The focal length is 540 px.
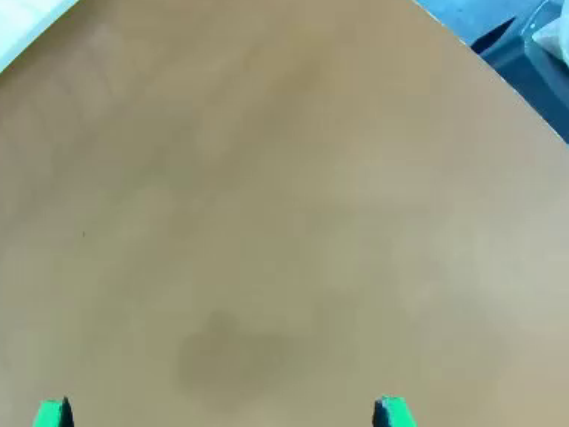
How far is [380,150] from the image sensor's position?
35.9cm

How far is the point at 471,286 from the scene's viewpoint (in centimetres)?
35.7

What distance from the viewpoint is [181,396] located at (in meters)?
0.288

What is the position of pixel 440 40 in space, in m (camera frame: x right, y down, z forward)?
(0.124, -0.138, 0.400)

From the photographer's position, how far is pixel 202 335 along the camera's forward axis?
0.299 m

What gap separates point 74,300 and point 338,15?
0.267 metres

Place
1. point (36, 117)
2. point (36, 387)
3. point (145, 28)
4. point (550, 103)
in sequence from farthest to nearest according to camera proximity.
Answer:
point (550, 103) > point (145, 28) > point (36, 117) > point (36, 387)

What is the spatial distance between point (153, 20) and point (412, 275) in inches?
9.45

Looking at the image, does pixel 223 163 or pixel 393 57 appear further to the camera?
pixel 393 57

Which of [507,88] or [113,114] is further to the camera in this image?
[507,88]

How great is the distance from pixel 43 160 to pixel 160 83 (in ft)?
0.287

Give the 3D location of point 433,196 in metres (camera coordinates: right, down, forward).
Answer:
(0.103, -0.013, 0.363)

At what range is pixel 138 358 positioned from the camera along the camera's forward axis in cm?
28.6

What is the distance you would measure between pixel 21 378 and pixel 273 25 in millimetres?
279

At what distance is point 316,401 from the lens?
0.309 metres

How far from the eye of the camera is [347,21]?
378 millimetres

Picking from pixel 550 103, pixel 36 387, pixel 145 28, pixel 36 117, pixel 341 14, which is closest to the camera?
pixel 36 387

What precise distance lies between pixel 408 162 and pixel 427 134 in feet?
0.097

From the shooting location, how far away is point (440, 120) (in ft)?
1.248

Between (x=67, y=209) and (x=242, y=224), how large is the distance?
0.104 meters

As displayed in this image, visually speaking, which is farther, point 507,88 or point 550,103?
point 550,103

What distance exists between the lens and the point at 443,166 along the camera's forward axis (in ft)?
1.219

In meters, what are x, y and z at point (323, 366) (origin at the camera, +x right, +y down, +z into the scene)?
(0.025, 0.092, 0.315)
